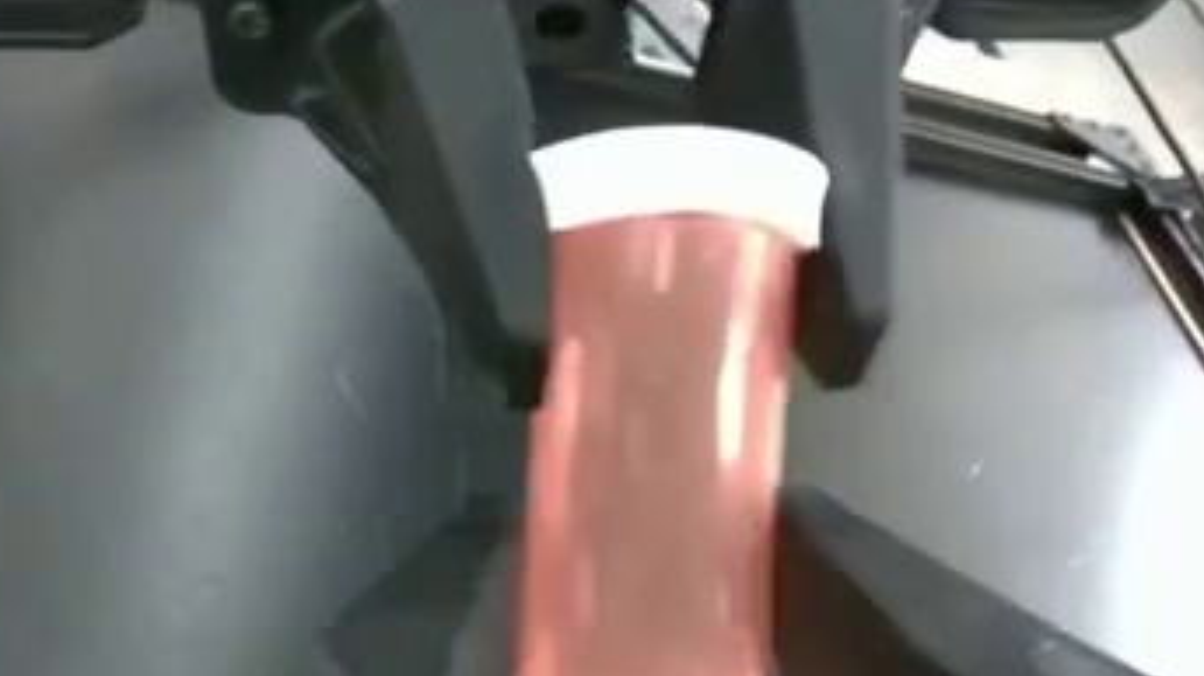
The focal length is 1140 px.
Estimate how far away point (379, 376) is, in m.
0.433
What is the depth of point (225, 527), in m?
0.364
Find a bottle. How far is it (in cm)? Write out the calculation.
Pixel: (652, 555)
Edge pixels: (525, 500), (774, 511)
Size in the image = sqrt((774 - 525)^2 + (511 - 500)^2) = 249 px
Physical size: about 2.2 cm
Depth = focal length * physical size / size in the image = 1140 * 2.2 / 249 = 10.1 cm
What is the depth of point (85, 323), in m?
0.412
